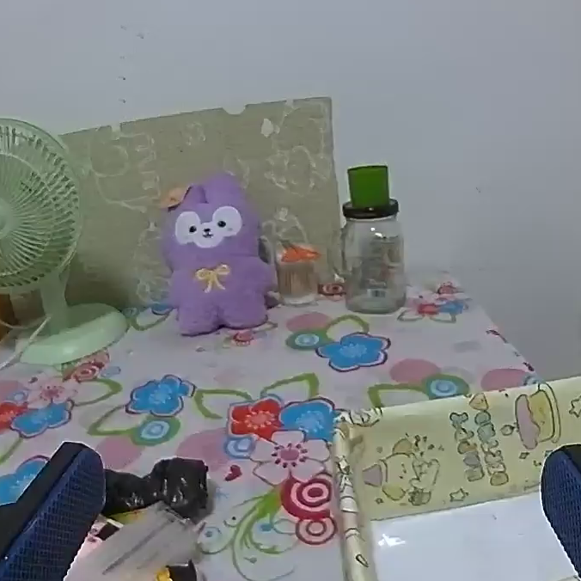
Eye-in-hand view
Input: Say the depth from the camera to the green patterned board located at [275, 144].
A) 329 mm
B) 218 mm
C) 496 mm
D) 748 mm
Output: D
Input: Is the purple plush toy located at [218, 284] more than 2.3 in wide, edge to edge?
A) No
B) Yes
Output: B
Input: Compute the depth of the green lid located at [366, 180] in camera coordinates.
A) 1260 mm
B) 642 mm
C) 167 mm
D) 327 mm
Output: B
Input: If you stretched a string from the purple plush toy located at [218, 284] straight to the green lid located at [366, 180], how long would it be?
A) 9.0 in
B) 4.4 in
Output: A
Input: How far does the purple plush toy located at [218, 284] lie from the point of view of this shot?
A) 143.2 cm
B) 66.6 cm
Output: B
